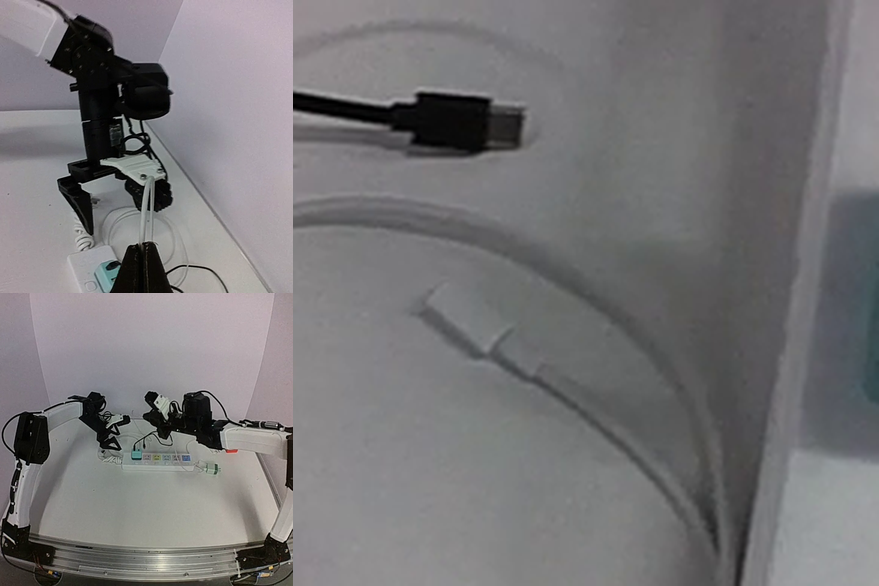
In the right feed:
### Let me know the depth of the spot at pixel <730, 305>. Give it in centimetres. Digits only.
18.9

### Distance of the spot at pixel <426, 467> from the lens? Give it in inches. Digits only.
7.4

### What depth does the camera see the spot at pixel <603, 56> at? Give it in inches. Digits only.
8.0

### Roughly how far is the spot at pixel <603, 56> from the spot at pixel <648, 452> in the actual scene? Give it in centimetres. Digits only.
8.0

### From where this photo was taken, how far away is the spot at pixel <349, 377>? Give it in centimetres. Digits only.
19.3

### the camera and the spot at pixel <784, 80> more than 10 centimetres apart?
yes

